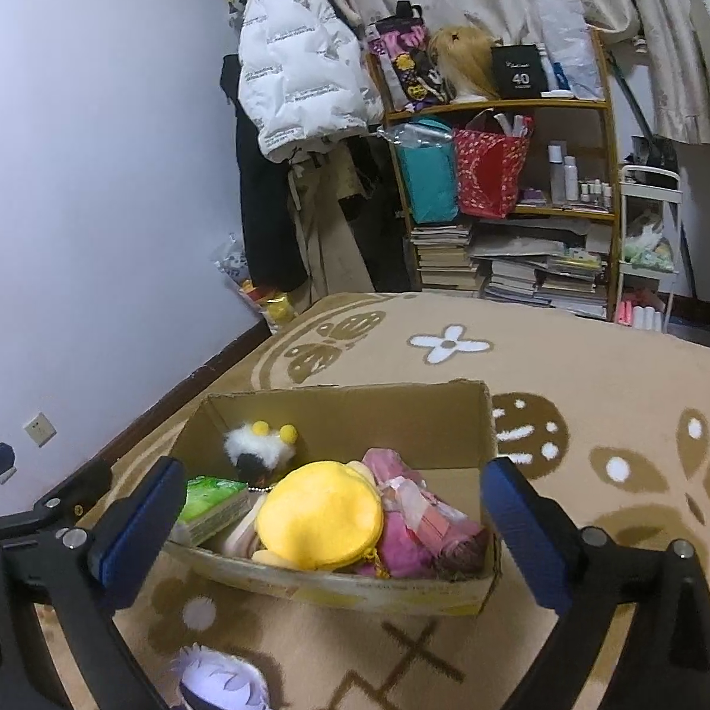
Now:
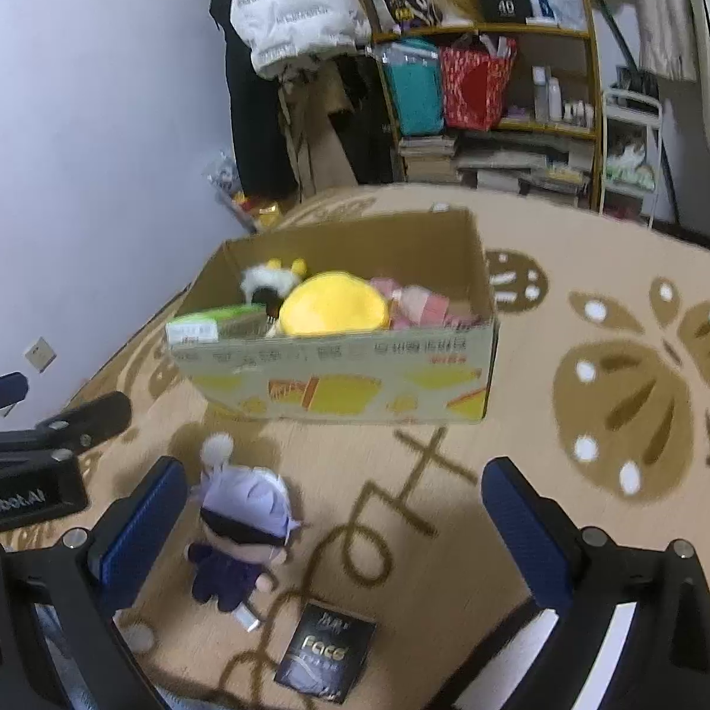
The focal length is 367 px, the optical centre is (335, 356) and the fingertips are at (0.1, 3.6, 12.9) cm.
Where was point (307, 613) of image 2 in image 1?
out of view
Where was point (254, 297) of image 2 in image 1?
[239, 461]
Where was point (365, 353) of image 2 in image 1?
[347, 585]
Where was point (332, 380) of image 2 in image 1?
[313, 590]
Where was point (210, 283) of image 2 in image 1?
[190, 445]
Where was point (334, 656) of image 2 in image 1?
out of view
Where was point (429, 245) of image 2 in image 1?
[434, 419]
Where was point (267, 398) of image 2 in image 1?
[248, 585]
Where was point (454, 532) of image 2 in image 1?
out of view
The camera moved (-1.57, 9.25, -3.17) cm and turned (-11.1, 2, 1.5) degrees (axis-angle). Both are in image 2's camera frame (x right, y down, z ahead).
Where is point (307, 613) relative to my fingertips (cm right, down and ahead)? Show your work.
In image 1: out of view, so can't triangulate
Depth by eye ≈ 18.8 cm
Right of the camera ≈ -1.7 cm
Down from the camera ≈ 16.0 cm
From the fingertips = (right, down, depth) − fingertips = (-1.7, 16.0, 18.8) − (0.1, 3.6, 12.9) = (-1.8, 12.4, 5.9) cm
Between the fingers? no
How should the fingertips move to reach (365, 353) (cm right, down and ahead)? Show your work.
In image 1: (347, 585)
Lens distortion: too large to triangulate
Depth by eye ≈ 22.7 cm
Right of the camera = (x − centre x) × depth / focal length = (365 − 335) × 22.7 / 367 = 1.9 cm
Down from the camera = (y − centre y) × depth / focal length = (353 − 356) × 22.7 / 367 = -0.2 cm
From the fingertips = (right, down, depth) − fingertips = (1.9, -0.2, 22.7) − (0.1, 3.6, 12.9) = (1.8, -3.8, 9.8) cm
Between the fingers? no
